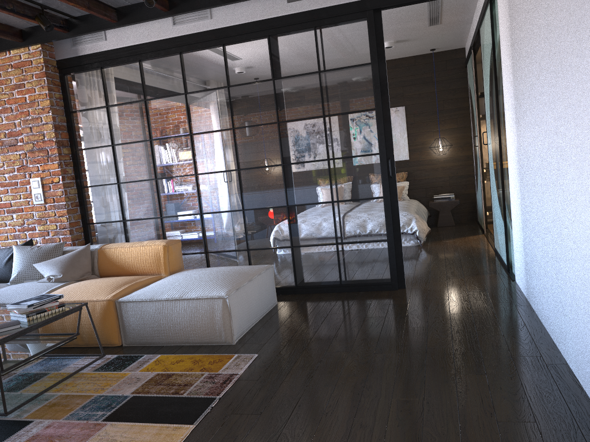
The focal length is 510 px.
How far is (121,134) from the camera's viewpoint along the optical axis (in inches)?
196

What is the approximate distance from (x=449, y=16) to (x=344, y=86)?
2.57m

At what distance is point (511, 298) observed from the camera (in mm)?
3835

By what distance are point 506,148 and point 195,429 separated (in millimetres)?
3477

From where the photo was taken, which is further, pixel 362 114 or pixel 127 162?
pixel 127 162

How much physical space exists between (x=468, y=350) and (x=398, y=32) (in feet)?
15.8

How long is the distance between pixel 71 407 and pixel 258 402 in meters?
1.03

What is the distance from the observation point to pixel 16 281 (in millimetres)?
4460

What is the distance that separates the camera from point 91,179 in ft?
16.8

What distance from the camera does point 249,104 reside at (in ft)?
15.1

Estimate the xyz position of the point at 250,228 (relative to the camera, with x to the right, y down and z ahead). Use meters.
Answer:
(-0.41, 0.04, 4.74)

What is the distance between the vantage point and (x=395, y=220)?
14.5 ft

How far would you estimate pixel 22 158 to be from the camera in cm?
506

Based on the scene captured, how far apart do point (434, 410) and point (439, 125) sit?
6.60 meters

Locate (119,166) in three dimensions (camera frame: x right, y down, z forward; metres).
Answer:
(-1.72, -0.57, 5.02)

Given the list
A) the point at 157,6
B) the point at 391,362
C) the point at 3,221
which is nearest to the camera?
the point at 391,362

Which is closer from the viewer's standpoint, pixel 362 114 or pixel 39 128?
pixel 362 114

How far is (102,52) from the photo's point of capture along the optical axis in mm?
4880

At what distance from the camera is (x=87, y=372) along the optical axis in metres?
3.23

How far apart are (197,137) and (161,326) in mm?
1936

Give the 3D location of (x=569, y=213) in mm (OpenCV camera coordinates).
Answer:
(1256, -51, 2337)

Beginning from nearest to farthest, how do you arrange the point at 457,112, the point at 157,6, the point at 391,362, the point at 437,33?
1. the point at 391,362
2. the point at 157,6
3. the point at 437,33
4. the point at 457,112

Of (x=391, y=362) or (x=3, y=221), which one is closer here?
(x=391, y=362)
